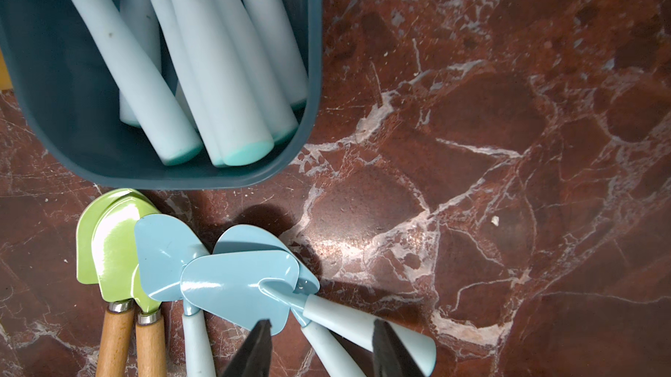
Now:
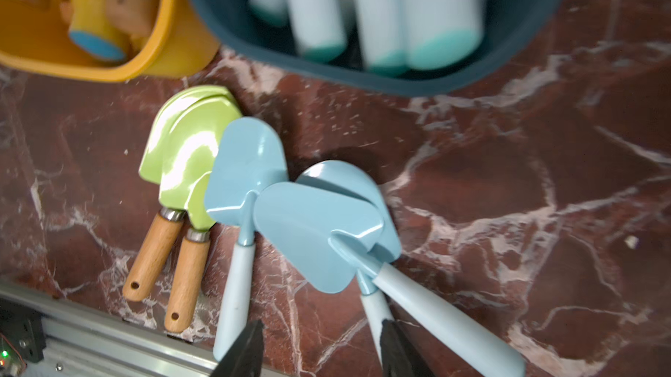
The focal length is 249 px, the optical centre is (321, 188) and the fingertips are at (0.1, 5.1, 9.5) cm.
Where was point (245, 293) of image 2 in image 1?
[204, 356]
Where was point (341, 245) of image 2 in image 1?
[269, 290]
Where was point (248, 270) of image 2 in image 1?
[201, 334]
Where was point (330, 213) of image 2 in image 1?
[251, 267]
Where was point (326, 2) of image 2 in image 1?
[170, 120]
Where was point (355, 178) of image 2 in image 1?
[261, 234]
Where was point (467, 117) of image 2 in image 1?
[337, 158]
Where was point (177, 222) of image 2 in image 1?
[127, 311]
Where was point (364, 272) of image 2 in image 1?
[294, 308]
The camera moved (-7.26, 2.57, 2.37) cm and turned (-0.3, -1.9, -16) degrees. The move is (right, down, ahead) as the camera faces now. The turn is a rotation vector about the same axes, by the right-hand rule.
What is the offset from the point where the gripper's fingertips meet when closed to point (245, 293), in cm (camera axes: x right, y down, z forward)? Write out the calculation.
In image 1: (204, 356)
Lens distortion: small
With the camera's turn undone = (204, 356) rotated by (0.3, 1.9, 16) degrees = (174, 314)
Parallax in x = 174 − 245 = -71 px
Pixels from centre = 174 − 321 = -147 px
Depth = (focal length × move right − pixels from centre × move ahead) / parallax = (249 × (-7.26) − (-147) × 2.37) / (-71) = (-1807.74 − (-348.39)) / (-71) = -1459.35 / (-71) = 20.6 cm
Right of the camera ≈ -6.3 cm
Down from the camera ≈ 8.2 cm
From the fingertips = (right, down, depth) − fingertips = (-6.3, 8.2, 20.6) − (0.1, 5.1, 9.5) = (-6.4, 3.1, 11.1) cm
Between the fingers? no
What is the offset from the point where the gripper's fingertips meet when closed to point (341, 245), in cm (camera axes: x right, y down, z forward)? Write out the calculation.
In image 1: (269, 290)
Lens distortion: small
With the camera's turn undone = (269, 290) rotated by (0.3, 1.9, 16) degrees = (252, 271)
Parallax in x = 252 − 341 = -89 px
Pixels from centre = 252 − 321 = -69 px
Depth = (focal length × move right − pixels from centre × move ahead) / parallax = (249 × (-7.26) − (-69) × 2.37) / (-89) = (-1807.74 − (-163.53)) / (-89) = -1644.21 / (-89) = 18.5 cm
Right of the camera ≈ 1.5 cm
Down from the camera ≈ 4.0 cm
From the fingertips = (right, down, depth) − fingertips = (1.5, 4.0, 18.5) − (0.1, 5.1, 9.5) = (1.4, -1.1, 9.0) cm
Between the fingers? no
